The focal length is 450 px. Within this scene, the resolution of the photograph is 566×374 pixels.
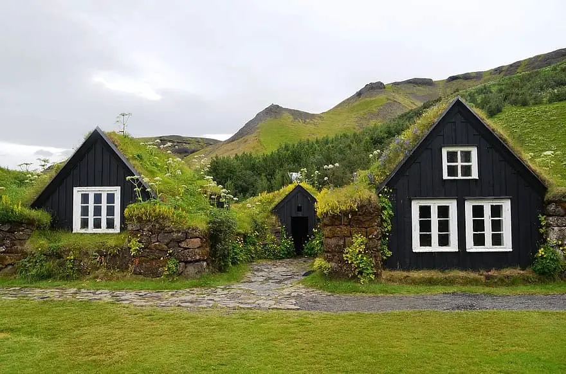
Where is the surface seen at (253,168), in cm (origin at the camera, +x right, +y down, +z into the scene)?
(-373, -233, 5684)

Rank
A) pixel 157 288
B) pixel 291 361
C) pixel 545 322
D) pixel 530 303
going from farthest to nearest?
pixel 157 288
pixel 530 303
pixel 545 322
pixel 291 361

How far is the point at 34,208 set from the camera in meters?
16.8

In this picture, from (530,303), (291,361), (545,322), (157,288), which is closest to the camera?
(291,361)

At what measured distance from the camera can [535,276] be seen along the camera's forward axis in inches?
537

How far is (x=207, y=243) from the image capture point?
602 inches

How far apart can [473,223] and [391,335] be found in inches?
299

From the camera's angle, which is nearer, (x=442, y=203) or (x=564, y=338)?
(x=564, y=338)

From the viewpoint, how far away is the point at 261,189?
48.6 metres

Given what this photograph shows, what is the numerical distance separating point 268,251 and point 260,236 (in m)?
0.89

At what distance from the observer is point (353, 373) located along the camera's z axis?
6355 mm

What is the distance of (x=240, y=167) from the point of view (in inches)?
2168

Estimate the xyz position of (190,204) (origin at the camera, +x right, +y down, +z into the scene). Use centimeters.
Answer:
(-346, 66, 1673)

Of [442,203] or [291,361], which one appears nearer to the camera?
[291,361]

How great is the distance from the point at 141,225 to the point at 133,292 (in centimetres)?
229

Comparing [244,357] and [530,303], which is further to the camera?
[530,303]

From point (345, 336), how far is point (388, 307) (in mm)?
3001

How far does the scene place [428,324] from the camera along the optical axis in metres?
8.92

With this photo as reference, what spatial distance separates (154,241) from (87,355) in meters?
7.45

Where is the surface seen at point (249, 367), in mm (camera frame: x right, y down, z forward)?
(-498, 2662, 6586)

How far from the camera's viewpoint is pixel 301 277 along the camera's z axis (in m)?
15.8

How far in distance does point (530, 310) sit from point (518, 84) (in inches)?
2183

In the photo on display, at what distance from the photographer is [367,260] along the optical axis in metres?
13.6
